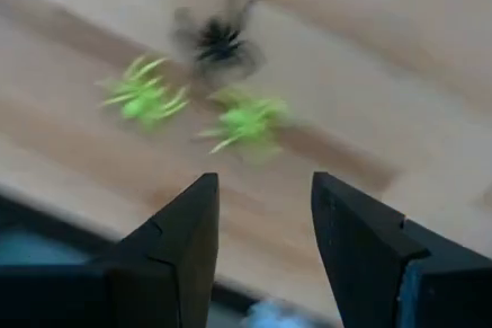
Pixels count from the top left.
1. Hey, is the black spider near (220, 41) within 4 in of your fingertips right now? (yes/no)
Yes
